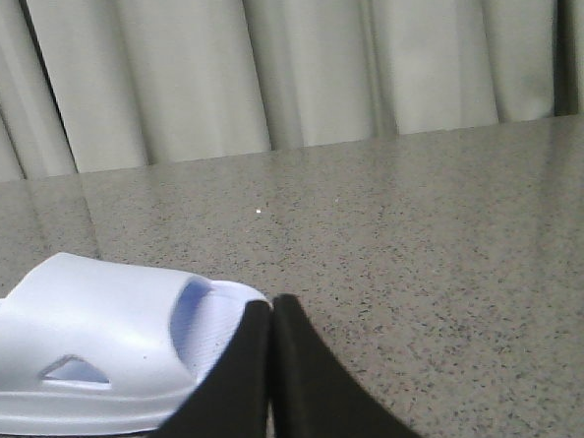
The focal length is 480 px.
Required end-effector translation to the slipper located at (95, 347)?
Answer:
7.8 centimeters left, 6.6 centimeters down and 8.2 centimeters forward
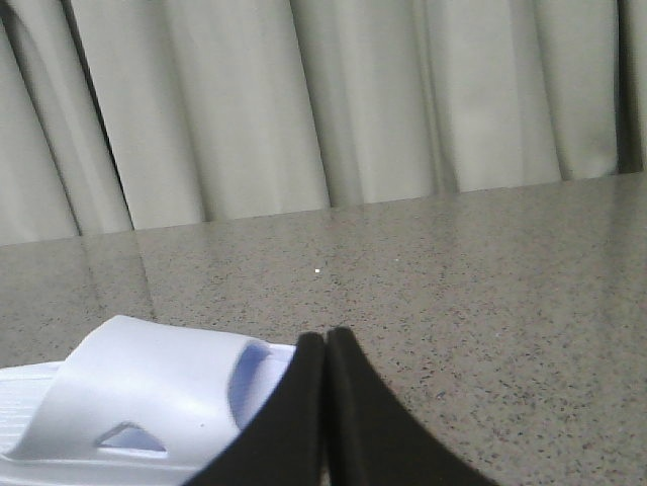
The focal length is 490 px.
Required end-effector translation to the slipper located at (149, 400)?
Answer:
7.9 centimeters left, 7.7 centimeters down and 8.4 centimeters forward
